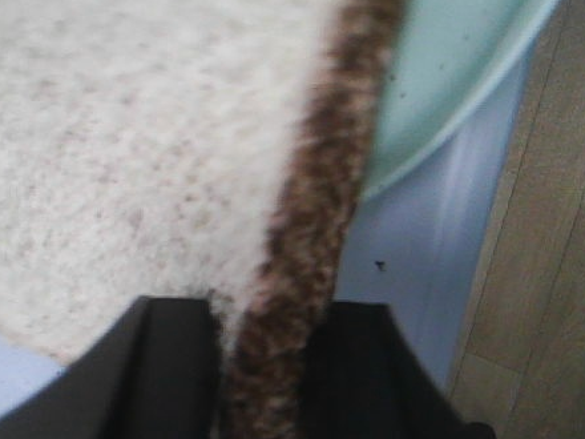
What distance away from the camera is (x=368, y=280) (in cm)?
14.6

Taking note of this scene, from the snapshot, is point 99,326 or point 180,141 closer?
point 180,141

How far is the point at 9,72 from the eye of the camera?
135mm

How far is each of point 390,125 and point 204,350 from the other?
0.060 meters

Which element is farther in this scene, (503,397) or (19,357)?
(503,397)

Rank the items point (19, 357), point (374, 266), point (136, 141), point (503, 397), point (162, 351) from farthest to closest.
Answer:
point (503, 397)
point (19, 357)
point (374, 266)
point (136, 141)
point (162, 351)

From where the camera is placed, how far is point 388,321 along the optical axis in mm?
104

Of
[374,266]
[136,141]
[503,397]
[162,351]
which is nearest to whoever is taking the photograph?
[162,351]

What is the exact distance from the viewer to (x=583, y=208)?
2.795 ft

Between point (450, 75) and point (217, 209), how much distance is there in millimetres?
51

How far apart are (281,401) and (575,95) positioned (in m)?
0.826

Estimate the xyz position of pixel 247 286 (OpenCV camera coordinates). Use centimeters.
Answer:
(-0.7, 1.1, 10.3)

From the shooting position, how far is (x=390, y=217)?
0.141m

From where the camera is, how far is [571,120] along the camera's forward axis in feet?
2.744

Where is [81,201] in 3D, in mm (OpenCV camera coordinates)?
(-44, -4, 134)

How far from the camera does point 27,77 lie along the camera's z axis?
13.4cm

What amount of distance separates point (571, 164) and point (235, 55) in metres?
0.822

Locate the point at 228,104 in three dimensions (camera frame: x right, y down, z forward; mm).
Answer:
(-11, -20, 111)

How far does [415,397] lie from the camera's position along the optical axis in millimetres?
89

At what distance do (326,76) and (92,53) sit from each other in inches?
2.03

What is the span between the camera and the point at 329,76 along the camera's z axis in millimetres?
103

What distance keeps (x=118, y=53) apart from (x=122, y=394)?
68mm
